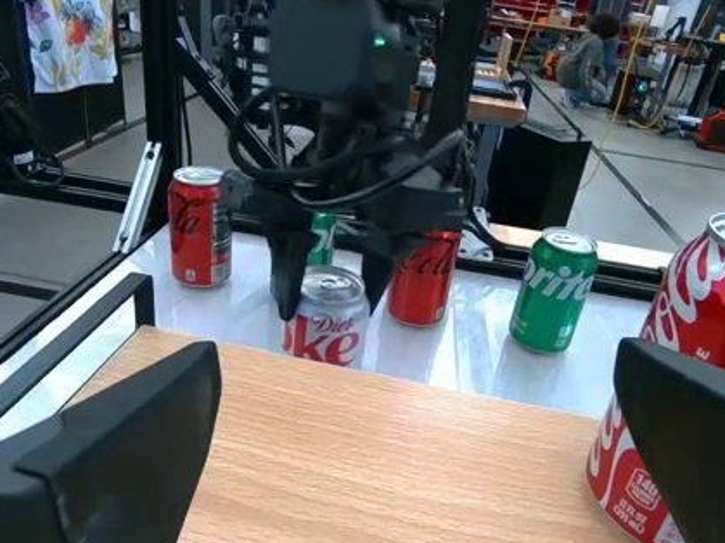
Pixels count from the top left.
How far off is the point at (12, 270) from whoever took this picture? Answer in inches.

About 83.2 in

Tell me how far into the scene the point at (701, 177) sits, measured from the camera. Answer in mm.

About 4294 mm

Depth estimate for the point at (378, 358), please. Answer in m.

About 0.550 m

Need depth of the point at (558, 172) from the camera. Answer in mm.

About 2752 mm

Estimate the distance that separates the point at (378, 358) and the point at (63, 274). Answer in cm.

About 195.6 cm

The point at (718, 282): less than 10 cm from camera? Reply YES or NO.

NO

